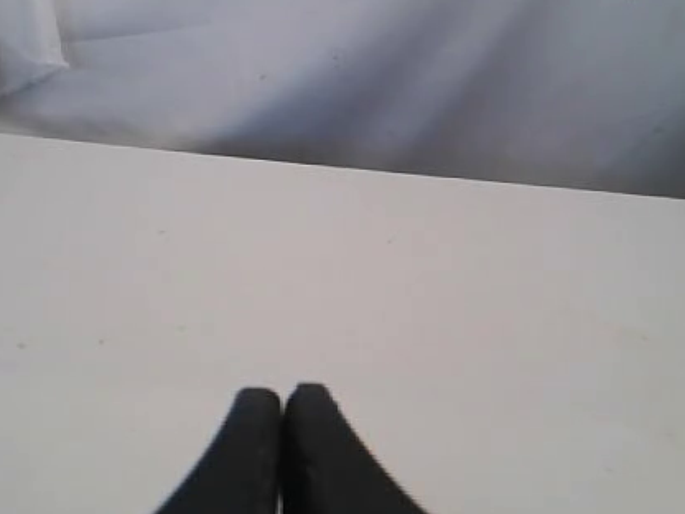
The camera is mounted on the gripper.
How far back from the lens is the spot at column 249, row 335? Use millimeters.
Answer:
474 millimeters
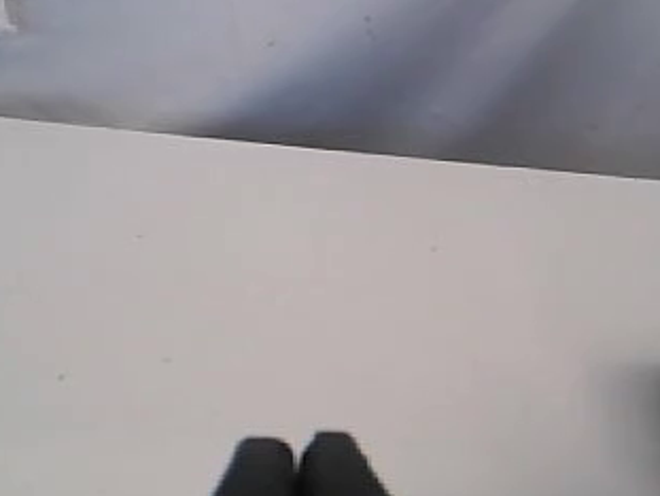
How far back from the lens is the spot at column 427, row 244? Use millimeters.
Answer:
602 millimeters
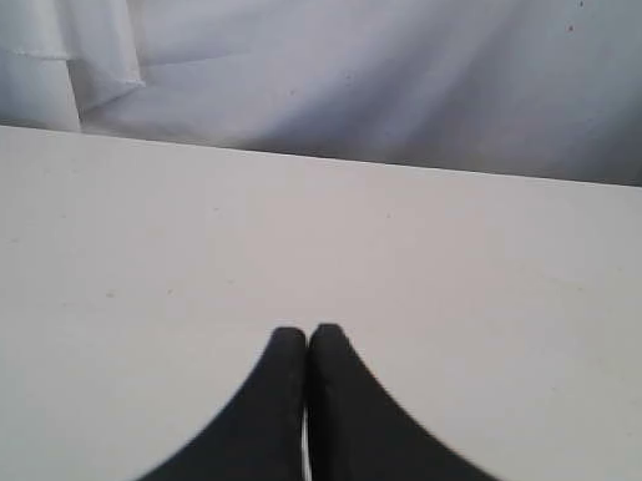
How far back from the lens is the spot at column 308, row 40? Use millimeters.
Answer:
790 millimeters
